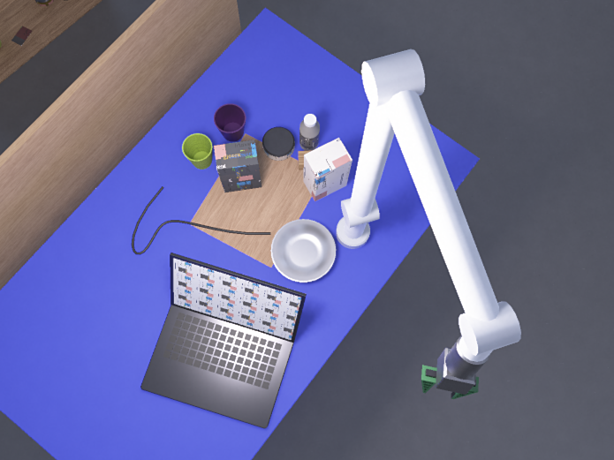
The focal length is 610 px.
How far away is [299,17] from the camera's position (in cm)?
282.0

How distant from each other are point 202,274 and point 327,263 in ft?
1.05

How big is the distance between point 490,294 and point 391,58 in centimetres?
37.0

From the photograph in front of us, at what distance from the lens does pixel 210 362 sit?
1468mm

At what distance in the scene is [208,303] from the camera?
1456mm

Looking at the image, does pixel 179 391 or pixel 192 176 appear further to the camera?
pixel 192 176

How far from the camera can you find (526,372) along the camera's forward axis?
2405 mm

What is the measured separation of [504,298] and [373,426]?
73.9cm

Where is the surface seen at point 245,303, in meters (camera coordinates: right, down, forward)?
(-0.143, 0.169, 1.418)

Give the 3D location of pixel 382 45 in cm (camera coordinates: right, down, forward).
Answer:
(34.5, -83.7, 278.8)

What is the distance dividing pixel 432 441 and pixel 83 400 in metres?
1.40

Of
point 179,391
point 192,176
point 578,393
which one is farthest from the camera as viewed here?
point 578,393

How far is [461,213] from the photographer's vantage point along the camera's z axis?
88.4 cm

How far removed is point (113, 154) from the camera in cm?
182.5

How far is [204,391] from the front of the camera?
1.45 metres

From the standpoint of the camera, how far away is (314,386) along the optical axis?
2378 millimetres

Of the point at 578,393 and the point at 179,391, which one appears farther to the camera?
the point at 578,393

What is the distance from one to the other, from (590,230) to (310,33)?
4.922 ft

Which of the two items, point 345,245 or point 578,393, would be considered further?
point 578,393

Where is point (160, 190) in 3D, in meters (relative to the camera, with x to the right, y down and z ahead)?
(-0.377, -0.102, 1.586)

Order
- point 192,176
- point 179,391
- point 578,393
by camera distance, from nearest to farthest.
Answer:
point 179,391, point 192,176, point 578,393

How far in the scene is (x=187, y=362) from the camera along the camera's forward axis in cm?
146.6

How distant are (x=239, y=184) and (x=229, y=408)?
54.5cm
